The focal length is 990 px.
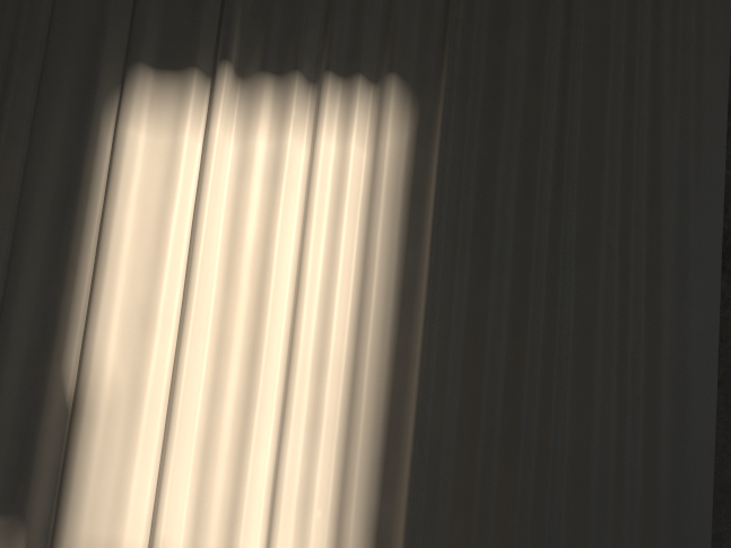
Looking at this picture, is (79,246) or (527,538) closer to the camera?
(527,538)

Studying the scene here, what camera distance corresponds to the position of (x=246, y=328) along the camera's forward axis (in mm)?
5786

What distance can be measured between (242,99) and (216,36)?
0.47 metres

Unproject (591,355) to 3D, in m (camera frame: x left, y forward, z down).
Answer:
(-1.24, 5.54, 0.45)

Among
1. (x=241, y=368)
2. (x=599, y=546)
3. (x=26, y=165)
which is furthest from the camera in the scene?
(x=26, y=165)

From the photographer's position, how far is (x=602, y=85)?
6.09 meters

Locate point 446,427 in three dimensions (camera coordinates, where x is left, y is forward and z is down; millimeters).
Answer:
(-453, 5490, 851)

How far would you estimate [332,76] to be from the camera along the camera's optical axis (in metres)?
6.24

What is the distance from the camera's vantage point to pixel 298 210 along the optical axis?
6049 mm

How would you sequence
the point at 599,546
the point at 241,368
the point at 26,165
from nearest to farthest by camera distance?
1. the point at 599,546
2. the point at 241,368
3. the point at 26,165

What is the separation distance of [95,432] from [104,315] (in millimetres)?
695

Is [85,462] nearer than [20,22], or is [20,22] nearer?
[85,462]

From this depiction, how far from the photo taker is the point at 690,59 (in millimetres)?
6133

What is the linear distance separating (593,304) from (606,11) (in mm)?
1798

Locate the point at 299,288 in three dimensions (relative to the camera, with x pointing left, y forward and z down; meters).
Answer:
(0.38, 5.80, 0.09)

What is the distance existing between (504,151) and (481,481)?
1939mm

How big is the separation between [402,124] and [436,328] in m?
1.27

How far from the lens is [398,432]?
18.1 feet

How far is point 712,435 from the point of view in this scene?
213 inches

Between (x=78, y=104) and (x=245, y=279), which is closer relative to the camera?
(x=245, y=279)

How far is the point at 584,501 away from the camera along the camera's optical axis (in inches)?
208

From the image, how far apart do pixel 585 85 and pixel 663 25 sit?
55cm

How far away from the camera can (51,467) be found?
5612 millimetres
